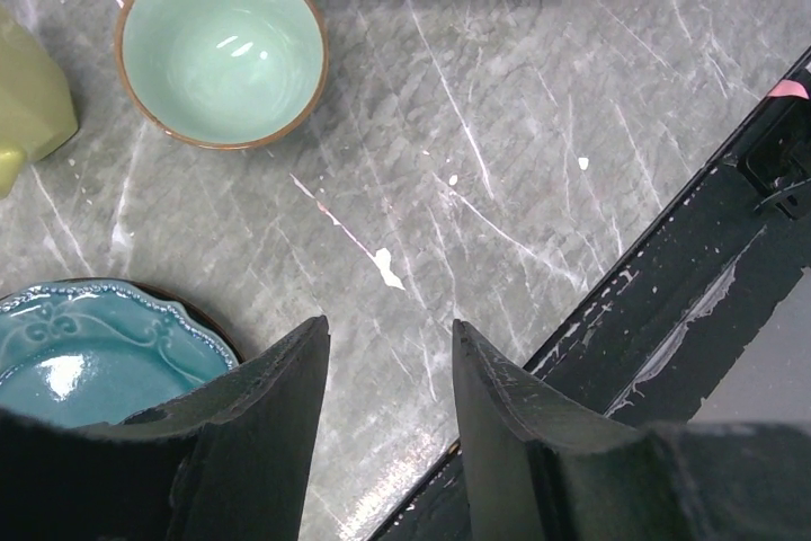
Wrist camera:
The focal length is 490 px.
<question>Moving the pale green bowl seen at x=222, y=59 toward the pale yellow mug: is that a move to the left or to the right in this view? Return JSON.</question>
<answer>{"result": "left"}</answer>
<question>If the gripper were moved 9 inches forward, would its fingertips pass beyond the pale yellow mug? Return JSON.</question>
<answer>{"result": true}</answer>
